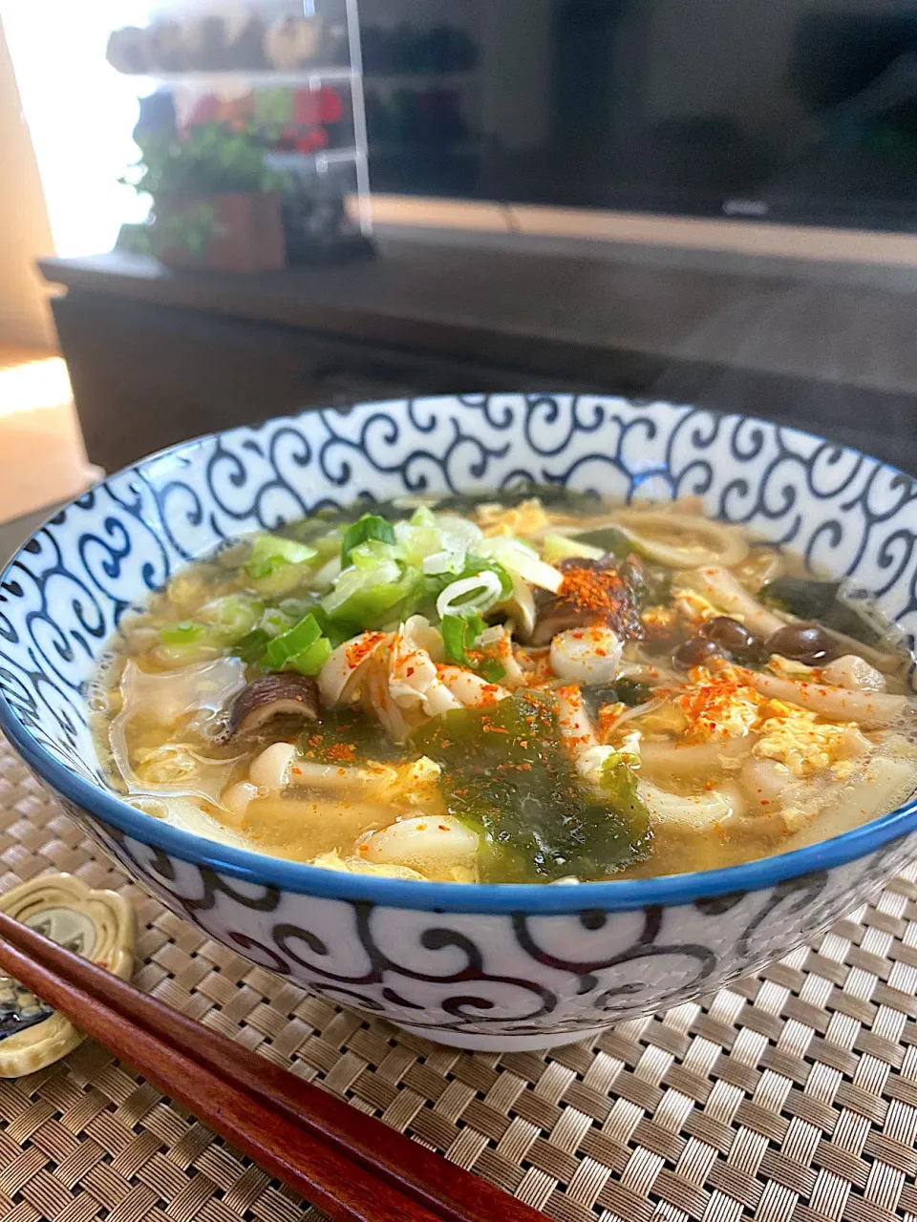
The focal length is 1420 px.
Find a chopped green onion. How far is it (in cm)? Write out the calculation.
Position in the image: (278, 563)
Opposite edges: (245, 576), (314, 549)
Span in pixels = √((314 - 245)² + (576 - 549)²) = 74 px
Actual span ≈ 1.8 cm
Depth = focal length · actual span / span in pixels = 1420 · 1.8 / 74 = 34.5 cm
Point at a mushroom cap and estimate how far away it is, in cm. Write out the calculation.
Position in the image: (273, 702)
Opposite edges: (229, 718), (317, 684)
Span in pixels = √((317 - 229)² + (718 - 684)²) = 94 px
Actual span ≈ 1.9 cm
Depth = focal length · actual span / span in pixels = 1420 · 1.9 / 94 = 28.7 cm
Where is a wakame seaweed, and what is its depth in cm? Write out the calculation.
Position in the image: (529, 794)
Opposite edges: (439, 716), (615, 871)
Span in pixels = √((615 - 439)² + (871 - 716)²) = 235 px
Actual span ≈ 4.3 cm
Depth = focal length · actual span / span in pixels = 1420 · 4.3 / 235 = 26.0 cm
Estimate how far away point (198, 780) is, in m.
0.278
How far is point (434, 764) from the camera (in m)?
0.270
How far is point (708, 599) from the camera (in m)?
0.330
